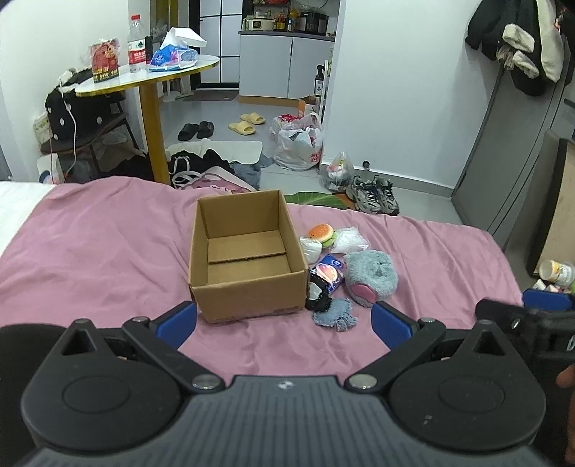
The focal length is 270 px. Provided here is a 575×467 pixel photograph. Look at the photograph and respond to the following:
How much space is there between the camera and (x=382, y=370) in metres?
0.064

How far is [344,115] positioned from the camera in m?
1.257

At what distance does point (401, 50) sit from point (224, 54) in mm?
2197

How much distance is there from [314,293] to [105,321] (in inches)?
13.56

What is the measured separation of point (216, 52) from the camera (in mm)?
2351

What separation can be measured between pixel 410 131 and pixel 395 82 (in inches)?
11.66

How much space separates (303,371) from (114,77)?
978 millimetres

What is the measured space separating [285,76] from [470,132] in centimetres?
168.6

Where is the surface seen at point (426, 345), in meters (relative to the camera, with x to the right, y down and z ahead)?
(0.047, 0.035, 0.074)

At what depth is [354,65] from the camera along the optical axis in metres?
1.053

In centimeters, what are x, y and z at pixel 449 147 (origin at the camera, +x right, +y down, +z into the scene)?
(95.7, -53.1, 125.7)

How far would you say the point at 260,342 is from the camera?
35.6 cm

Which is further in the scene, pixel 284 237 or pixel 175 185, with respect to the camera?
pixel 175 185

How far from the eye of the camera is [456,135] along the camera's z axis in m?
1.192

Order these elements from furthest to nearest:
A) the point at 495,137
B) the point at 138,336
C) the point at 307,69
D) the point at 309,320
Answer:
the point at 307,69 > the point at 495,137 > the point at 309,320 > the point at 138,336

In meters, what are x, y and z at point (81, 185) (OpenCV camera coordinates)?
(-0.533, -0.141, 0.540)

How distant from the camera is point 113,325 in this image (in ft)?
1.127

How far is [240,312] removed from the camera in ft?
1.164

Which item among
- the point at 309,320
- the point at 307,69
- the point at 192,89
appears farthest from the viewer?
the point at 192,89

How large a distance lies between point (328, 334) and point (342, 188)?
3.614 ft

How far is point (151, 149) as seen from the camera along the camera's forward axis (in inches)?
37.71

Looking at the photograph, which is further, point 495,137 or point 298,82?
point 298,82

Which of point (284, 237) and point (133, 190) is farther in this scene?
point (133, 190)
